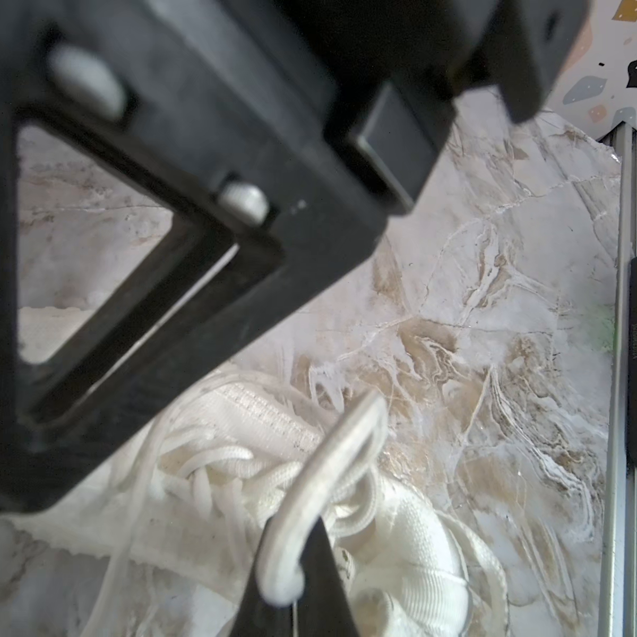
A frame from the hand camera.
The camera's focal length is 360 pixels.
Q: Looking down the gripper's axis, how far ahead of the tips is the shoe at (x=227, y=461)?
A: 3.0 centimetres
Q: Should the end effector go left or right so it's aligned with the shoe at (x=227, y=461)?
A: Left
